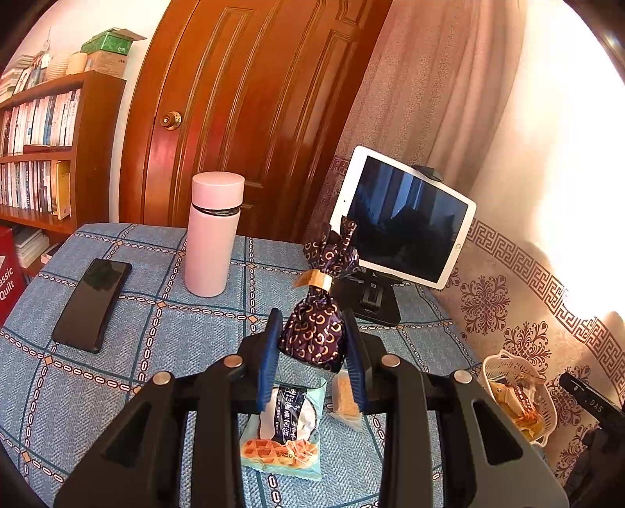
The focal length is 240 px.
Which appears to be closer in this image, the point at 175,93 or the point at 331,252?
the point at 331,252

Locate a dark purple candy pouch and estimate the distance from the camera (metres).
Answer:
(315, 331), 0.101 metres

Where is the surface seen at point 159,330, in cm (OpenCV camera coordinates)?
(-17.6, 8.7, 23.1)

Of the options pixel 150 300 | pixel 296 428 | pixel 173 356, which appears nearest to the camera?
pixel 296 428

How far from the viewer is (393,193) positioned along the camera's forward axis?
1.067 ft

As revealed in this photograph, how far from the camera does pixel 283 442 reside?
0.509 feet

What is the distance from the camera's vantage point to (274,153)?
2.634 feet

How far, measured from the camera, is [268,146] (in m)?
0.79

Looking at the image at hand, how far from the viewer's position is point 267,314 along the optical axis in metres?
0.32

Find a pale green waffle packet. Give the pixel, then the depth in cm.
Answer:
(285,430), 16.4 cm

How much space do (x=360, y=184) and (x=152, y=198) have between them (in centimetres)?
82.5

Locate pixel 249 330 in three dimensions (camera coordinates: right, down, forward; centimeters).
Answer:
(-7.7, 9.3, 28.7)

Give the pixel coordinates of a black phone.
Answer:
[91,300]

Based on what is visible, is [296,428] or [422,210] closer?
[296,428]

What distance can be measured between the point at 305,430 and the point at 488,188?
0.50 m

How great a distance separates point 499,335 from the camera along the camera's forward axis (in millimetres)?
346

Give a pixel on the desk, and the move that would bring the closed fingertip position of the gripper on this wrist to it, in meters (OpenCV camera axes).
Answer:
[157,331], offset (-0.178, 0.053, 0.098)

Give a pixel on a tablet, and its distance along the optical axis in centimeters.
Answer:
(407, 222), 34.0 centimeters

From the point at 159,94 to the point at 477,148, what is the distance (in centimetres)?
98.1

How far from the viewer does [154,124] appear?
63.6 cm

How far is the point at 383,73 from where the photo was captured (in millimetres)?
499

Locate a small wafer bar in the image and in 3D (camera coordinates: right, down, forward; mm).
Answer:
(346, 399), at (38, 152, 221)

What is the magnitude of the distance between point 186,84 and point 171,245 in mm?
657
